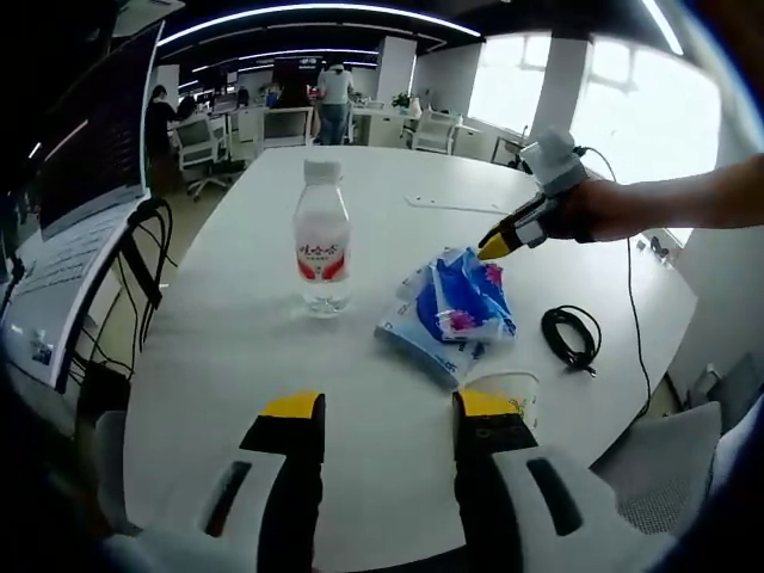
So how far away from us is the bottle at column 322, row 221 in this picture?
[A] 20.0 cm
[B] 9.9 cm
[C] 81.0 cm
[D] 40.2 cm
[A] 20.0 cm
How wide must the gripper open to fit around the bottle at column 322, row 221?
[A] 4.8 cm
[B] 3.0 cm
[A] 4.8 cm
